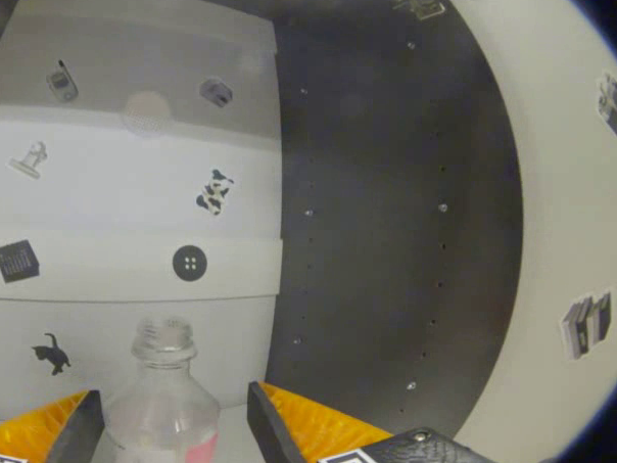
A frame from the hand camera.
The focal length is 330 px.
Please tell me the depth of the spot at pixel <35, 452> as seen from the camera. 5.7 centimetres
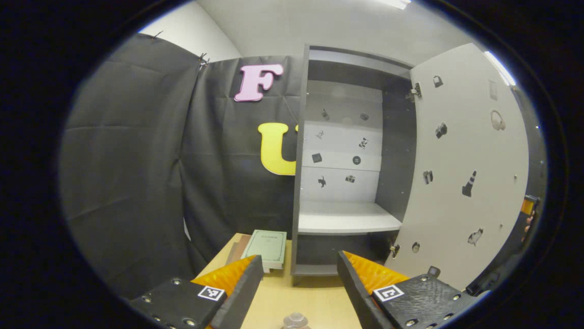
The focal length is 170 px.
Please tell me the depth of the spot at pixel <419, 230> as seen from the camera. 32.0 centimetres
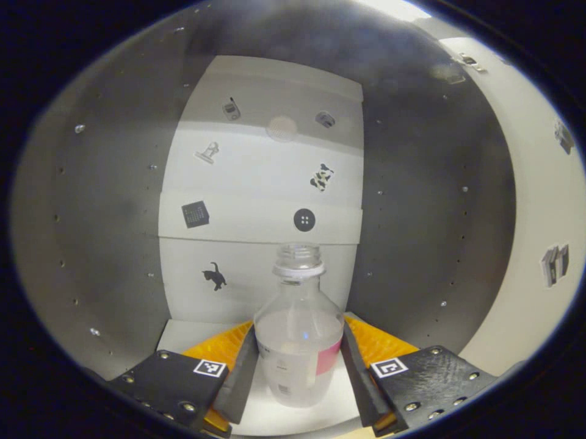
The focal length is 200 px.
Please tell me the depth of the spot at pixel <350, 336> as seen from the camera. 9.9 centimetres
